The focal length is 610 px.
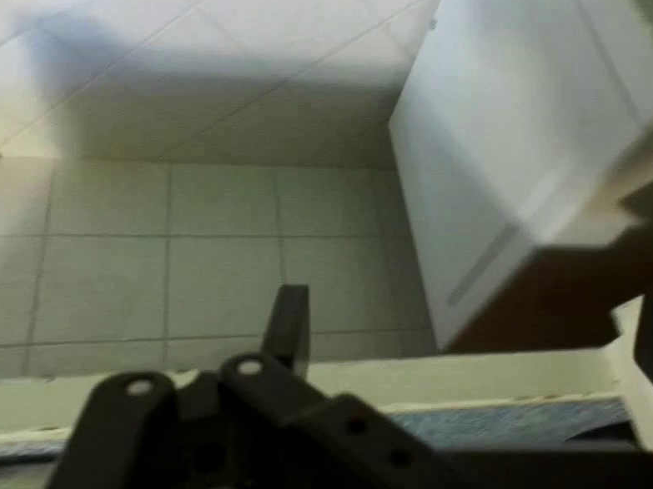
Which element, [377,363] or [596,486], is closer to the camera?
[596,486]

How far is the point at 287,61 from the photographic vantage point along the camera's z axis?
552mm

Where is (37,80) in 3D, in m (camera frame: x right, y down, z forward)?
(-0.250, -0.143, 0.544)

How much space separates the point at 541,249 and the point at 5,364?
0.442 m

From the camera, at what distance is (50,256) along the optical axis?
58.2 cm

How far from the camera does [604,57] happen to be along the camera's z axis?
30.3 centimetres

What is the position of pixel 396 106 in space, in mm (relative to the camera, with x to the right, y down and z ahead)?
(71, -139, 612)

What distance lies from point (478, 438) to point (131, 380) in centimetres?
23.0

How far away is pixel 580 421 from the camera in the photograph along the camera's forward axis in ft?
0.954

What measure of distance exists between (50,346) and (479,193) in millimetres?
383

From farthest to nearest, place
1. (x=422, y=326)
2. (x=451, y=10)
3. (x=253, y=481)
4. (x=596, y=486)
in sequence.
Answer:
(x=422, y=326), (x=451, y=10), (x=253, y=481), (x=596, y=486)

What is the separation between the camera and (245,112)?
0.603 m

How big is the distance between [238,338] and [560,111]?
0.352 meters

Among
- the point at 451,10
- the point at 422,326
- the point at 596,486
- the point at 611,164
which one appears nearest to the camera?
the point at 596,486

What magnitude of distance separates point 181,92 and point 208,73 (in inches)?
1.34

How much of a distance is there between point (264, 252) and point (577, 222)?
0.347m

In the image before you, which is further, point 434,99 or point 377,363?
point 434,99

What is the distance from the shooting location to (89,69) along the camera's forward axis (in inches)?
21.26

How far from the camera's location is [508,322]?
45.9cm

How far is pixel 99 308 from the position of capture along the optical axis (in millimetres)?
563

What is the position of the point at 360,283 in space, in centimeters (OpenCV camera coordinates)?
(3.5, 4.0, 62.0)

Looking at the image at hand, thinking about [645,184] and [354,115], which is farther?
[354,115]

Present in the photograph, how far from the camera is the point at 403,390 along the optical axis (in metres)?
0.242
